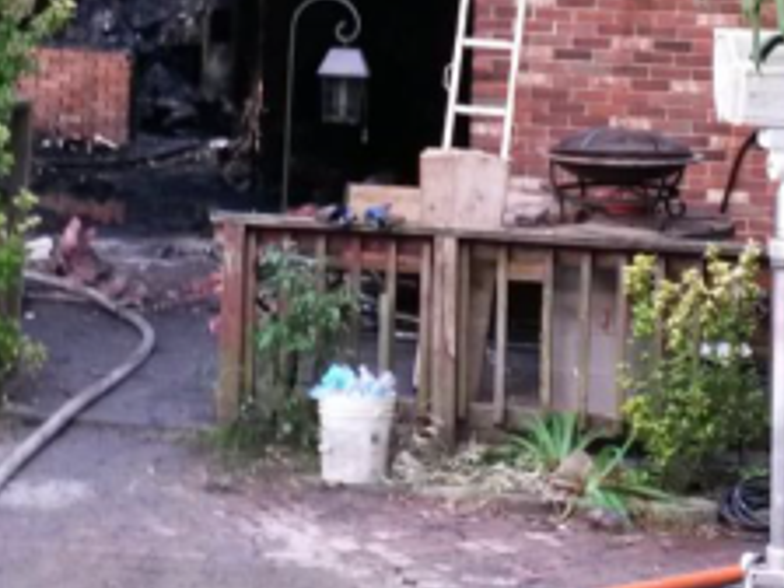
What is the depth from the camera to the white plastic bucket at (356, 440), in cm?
687.1
